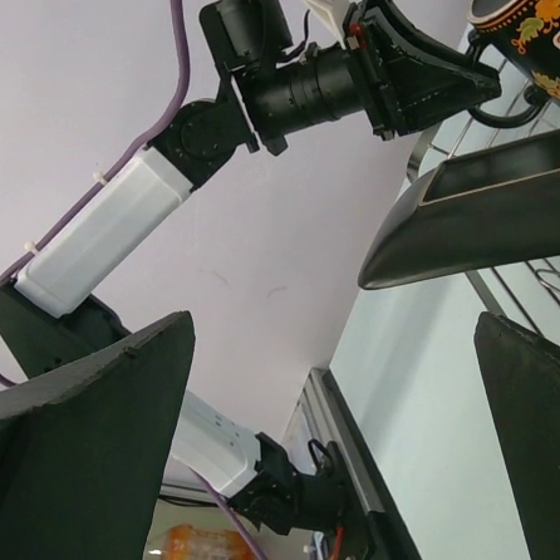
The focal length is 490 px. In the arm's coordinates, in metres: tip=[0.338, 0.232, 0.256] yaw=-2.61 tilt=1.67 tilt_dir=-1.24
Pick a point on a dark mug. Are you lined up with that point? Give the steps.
Dark mug: pixel (556, 14)
Going straight down, the gripper lands: right of the image
Error right in the image ≈ 0.098 m, ignoring height (the point only appears left of the landing spot because of the viewpoint)
Error up in the image ≈ 0.229 m
Image right, in the arm's axes = (cos(yaw), sin(yaw)) = (cos(-2.61), sin(-2.61)) = (-0.862, -0.507)
Image up, in the arm's axes = (-sin(yaw), cos(yaw)) = (0.507, -0.862)
Move = error right · image right + error up · image up = 0.098 · (-0.862, -0.507) + 0.229 · (0.507, -0.862) = (0.032, -0.247) m
Goal = tip + move = (0.338, 0.232) + (0.032, -0.247) = (0.370, -0.015) m
Distance to move = √(0.032² + (-0.247)²) = 0.249 m
Lined up (within 0.02 m)? 0.249 ≥ 0.02, so no
